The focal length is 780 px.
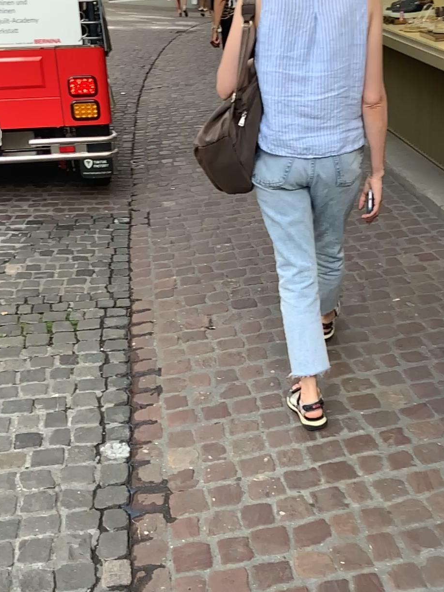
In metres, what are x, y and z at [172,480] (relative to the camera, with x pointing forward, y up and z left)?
(2.35, -0.56, 0.15)

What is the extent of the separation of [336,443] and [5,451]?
106 cm

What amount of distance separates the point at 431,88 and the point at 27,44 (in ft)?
7.18

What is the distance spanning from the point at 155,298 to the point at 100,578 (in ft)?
5.54

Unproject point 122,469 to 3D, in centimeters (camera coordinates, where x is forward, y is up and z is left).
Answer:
(242, -54, 31)

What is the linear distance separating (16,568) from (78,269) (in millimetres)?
2037

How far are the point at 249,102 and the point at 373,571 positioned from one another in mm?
1334

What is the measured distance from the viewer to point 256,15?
2135 millimetres

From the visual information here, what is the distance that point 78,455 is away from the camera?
8.16ft

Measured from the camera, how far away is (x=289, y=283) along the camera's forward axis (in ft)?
7.93

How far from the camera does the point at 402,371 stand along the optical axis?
9.09ft

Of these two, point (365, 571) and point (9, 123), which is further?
point (9, 123)

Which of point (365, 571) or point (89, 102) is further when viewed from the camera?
point (89, 102)

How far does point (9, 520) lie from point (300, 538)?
82 cm

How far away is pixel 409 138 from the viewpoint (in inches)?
180

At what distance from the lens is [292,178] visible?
2.32 m

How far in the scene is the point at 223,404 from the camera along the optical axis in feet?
8.86

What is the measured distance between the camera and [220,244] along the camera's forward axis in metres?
4.10

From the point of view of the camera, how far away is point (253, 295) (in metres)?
3.51

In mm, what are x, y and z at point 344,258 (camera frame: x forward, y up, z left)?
(3787, 183, -599)
